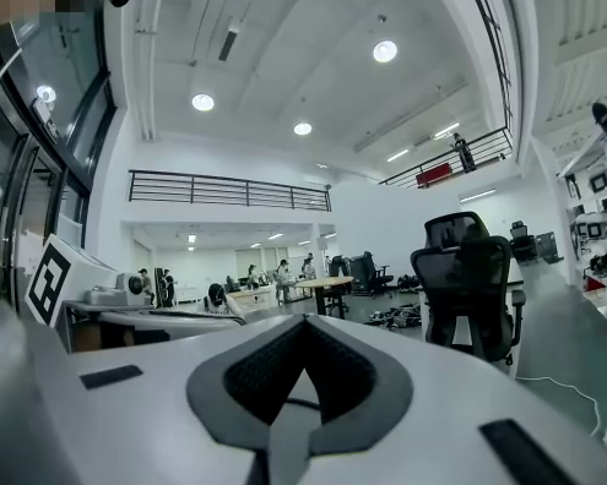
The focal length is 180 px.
Query: I want to know how far the surface at column 290, row 119 is from the camera. (Unit: m) Number only.
Result: 5.59
Query: I want to know how far the surface at column 432, row 326 is from the camera. (Unit: m) Number only.
Result: 0.92
Query: I want to know how far the surface at column 259, row 58 is from the camera. (Unit: m) Number only.
Result: 3.25
